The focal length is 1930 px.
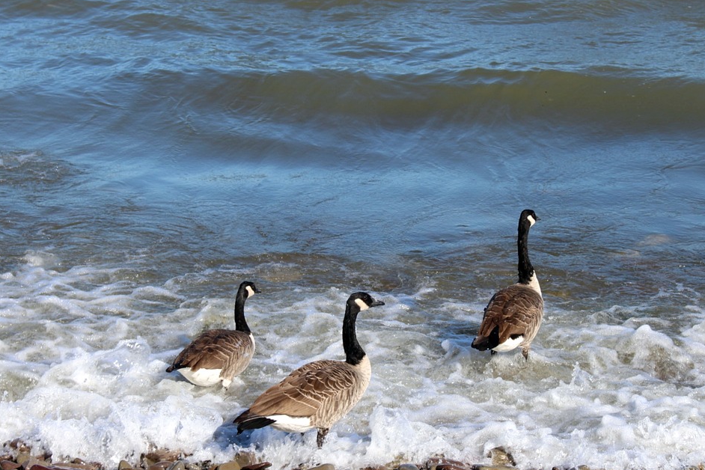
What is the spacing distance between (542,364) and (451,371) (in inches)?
32.9

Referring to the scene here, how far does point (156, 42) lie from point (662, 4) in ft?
34.1

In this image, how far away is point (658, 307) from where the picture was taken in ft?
64.0

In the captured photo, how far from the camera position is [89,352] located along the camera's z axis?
57.0 ft

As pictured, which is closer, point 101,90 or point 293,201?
point 293,201

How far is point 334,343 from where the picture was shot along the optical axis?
1791 centimetres

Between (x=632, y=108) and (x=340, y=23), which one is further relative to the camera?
(x=340, y=23)

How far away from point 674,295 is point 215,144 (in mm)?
11693

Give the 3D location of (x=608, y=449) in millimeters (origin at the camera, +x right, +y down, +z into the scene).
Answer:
(1895, 1586, 14243)

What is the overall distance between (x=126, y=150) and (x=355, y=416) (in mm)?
14658

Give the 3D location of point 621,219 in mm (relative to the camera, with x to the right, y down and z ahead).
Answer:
(3353, -191, 23987)

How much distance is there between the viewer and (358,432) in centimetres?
1502

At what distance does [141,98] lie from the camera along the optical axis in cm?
3299

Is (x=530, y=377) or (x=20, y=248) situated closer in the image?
(x=530, y=377)

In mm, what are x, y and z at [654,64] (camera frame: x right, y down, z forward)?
(5352, -3018, 34095)

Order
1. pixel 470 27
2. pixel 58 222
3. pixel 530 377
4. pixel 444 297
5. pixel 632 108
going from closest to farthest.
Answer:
pixel 530 377
pixel 444 297
pixel 58 222
pixel 632 108
pixel 470 27

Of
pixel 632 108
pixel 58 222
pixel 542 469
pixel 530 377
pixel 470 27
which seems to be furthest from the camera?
pixel 470 27

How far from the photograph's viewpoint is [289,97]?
108ft

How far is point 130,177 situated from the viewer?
2716 centimetres

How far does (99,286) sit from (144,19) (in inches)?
786

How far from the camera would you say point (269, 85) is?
1323 inches

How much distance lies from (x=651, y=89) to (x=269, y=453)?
19417mm

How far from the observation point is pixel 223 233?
23452mm
